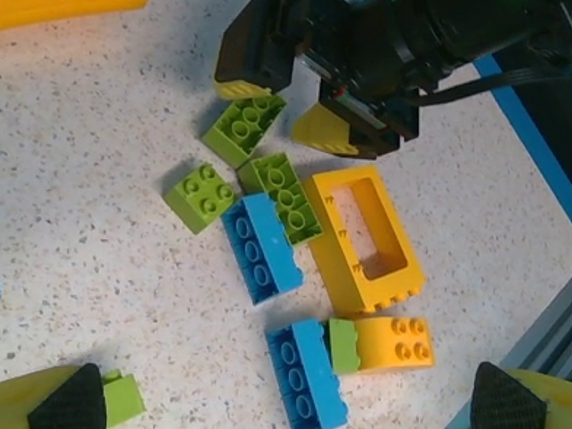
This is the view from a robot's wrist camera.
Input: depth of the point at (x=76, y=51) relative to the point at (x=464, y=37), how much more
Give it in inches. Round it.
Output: The point at (x=76, y=51) is 4in farther back.
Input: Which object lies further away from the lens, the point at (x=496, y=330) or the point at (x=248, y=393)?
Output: The point at (x=496, y=330) is deeper.
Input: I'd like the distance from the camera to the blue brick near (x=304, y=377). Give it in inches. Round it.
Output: It's about 13in away.
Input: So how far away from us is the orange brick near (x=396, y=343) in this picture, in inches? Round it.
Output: 14in, roughly.
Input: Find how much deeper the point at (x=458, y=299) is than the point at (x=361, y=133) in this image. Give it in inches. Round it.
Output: Roughly 4in.
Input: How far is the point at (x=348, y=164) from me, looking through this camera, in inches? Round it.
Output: Somewhere near 18in.
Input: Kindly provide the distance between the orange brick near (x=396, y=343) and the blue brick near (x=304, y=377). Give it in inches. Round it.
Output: Approximately 3in.
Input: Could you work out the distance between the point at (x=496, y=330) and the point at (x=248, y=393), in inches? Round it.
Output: It's about 10in.
